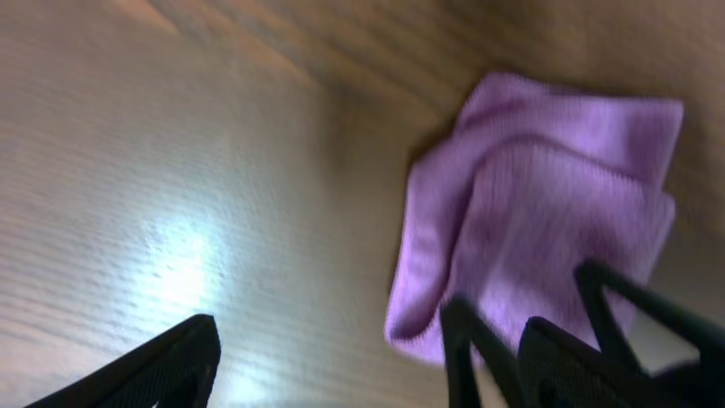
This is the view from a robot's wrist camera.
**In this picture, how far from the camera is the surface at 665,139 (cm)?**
About 20.7 centimeters.

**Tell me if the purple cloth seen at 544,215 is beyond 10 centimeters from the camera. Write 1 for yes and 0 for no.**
1

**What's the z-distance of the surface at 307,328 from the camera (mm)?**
223 millimeters, roughly.

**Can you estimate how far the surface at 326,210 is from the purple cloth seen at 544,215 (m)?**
Straight line: 0.124 meters.

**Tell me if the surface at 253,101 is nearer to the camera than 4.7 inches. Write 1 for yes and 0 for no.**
0

